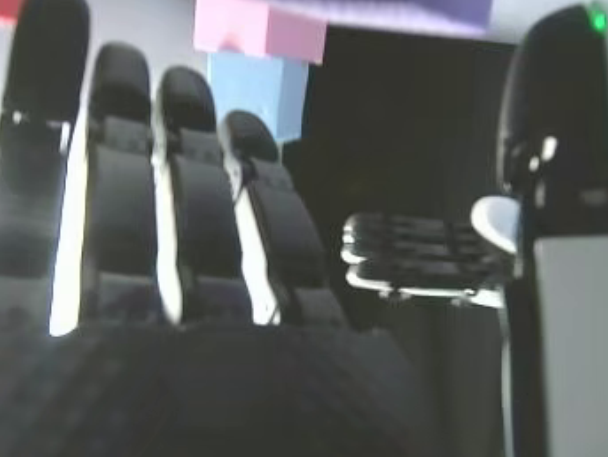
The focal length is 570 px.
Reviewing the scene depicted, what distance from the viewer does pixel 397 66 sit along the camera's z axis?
86.1 cm

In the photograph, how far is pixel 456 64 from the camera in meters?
0.837

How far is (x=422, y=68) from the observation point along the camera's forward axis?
2.792ft

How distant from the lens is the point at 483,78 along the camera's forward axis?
0.823 m

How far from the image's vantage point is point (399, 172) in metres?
0.844
